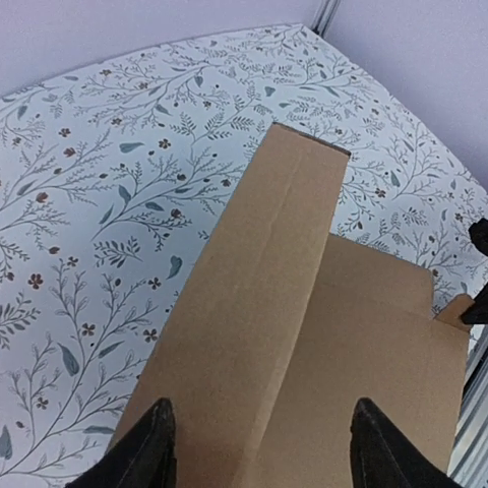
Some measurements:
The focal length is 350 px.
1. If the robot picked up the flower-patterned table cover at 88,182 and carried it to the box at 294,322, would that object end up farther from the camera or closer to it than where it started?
Closer
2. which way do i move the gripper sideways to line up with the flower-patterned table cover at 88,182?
Left
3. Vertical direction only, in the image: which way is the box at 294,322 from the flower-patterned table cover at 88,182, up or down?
Down
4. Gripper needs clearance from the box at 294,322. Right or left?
Left
